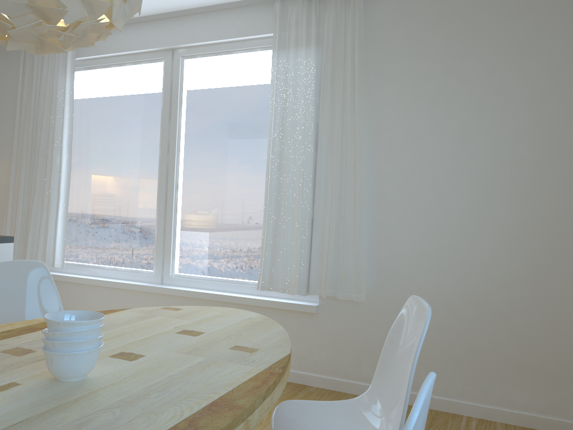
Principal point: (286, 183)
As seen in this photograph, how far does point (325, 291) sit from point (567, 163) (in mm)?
1611

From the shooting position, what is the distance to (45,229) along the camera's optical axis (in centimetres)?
431

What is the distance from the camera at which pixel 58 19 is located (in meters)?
1.25

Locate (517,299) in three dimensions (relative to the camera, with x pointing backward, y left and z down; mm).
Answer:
(-2863, -1338, 668)

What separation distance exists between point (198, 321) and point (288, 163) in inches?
64.4

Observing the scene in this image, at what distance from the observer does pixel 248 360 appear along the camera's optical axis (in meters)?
1.48

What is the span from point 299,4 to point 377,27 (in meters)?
0.59

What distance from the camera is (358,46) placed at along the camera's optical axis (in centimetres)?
327

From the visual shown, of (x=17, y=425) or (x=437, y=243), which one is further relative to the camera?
(x=437, y=243)

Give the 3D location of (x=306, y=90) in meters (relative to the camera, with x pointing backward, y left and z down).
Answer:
(-3.41, -0.14, -0.64)

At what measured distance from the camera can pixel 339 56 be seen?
11.0ft

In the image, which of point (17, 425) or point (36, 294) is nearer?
point (17, 425)

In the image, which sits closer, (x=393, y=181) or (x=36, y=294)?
(x=36, y=294)

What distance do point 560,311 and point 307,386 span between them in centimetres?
164

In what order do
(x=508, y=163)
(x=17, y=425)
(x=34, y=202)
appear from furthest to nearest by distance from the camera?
1. (x=34, y=202)
2. (x=508, y=163)
3. (x=17, y=425)

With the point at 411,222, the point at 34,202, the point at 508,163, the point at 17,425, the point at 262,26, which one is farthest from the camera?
the point at 34,202

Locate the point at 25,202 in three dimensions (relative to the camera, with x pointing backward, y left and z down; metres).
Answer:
(-4.47, 2.36, 0.17)

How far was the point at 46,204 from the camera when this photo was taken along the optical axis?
14.2 feet

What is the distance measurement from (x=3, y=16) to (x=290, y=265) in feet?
8.04

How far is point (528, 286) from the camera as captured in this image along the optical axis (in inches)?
112

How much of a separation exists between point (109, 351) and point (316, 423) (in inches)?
29.3

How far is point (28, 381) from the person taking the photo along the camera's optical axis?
125 centimetres

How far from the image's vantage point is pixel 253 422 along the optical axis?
117cm
